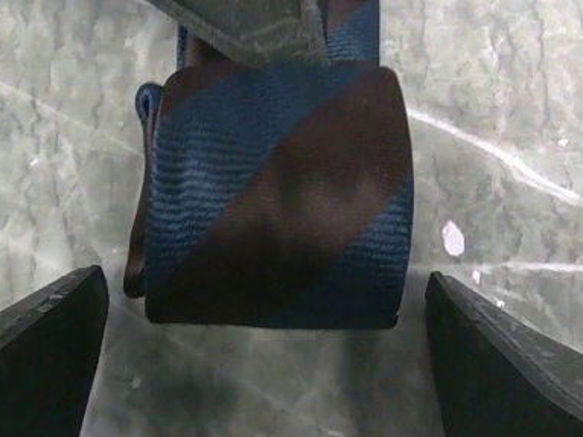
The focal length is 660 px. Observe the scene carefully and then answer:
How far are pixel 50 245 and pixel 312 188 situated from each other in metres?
0.079

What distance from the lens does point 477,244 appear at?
6.21 inches

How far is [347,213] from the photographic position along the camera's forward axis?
119mm

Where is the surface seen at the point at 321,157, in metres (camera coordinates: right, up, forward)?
(0.006, 0.011, 0.122)

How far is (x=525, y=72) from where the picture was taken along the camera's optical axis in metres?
0.170

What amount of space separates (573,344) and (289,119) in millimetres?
84

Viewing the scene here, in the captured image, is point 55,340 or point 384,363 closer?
point 55,340

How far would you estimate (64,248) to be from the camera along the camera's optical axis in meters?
0.164

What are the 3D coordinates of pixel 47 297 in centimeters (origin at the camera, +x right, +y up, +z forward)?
(-4.5, -1.5, 12.1)

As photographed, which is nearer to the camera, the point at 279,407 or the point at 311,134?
the point at 311,134

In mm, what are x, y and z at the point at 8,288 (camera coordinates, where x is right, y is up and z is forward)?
(-70, -17, 162)

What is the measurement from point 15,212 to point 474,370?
0.119 metres

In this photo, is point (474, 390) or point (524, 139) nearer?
point (474, 390)

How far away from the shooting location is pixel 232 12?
144 millimetres

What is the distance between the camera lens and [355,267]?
0.119 m

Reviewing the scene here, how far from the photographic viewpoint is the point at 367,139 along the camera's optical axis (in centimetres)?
12.3

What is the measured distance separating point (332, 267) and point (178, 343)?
54 mm

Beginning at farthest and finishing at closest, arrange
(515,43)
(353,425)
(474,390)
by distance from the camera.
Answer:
(515,43)
(353,425)
(474,390)

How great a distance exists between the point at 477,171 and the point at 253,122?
66 millimetres

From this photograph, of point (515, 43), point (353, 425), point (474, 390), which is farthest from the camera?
point (515, 43)

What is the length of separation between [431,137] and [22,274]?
0.354 ft

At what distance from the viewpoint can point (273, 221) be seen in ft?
0.390

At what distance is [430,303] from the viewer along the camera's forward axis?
0.145 m
